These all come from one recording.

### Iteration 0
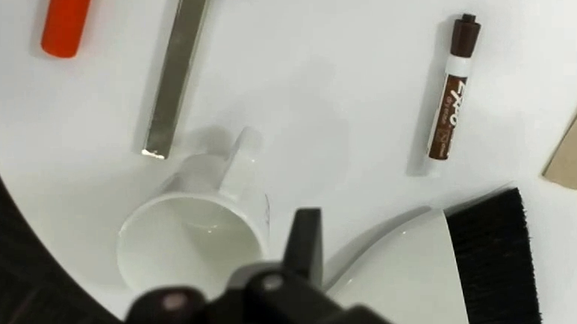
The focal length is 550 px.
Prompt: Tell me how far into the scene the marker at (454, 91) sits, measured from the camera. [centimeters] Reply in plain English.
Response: 37.4 centimetres.


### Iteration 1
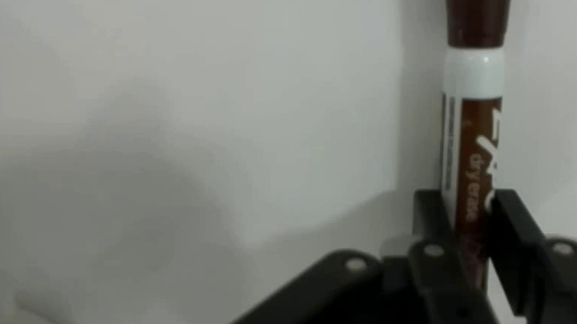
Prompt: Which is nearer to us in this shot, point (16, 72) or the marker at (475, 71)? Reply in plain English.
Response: The marker at (475, 71) sits closer.

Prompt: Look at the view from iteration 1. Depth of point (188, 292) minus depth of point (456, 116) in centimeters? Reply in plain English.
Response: Something like 5.4 centimetres.

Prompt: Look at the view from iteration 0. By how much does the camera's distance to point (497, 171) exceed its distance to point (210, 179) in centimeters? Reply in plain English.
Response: 7.1 centimetres more distance.

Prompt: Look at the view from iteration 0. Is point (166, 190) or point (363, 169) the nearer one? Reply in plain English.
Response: Point (166, 190) is nearer the lens.

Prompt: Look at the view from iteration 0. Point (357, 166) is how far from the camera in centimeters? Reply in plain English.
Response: Looks like 42.0 centimetres.

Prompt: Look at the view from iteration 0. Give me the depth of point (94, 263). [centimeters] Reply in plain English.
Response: Close to 46.2 centimetres.

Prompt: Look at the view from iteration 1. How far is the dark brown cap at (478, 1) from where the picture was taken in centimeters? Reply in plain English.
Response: Around 13.8 centimetres.

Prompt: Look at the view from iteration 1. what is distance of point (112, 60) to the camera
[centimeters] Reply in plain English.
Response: About 17.7 centimetres.

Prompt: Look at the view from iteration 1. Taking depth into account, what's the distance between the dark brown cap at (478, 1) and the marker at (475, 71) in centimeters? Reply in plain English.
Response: About 1.8 centimetres, straight-line.

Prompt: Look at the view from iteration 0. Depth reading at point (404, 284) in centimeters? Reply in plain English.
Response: Estimated at 44.0 centimetres.

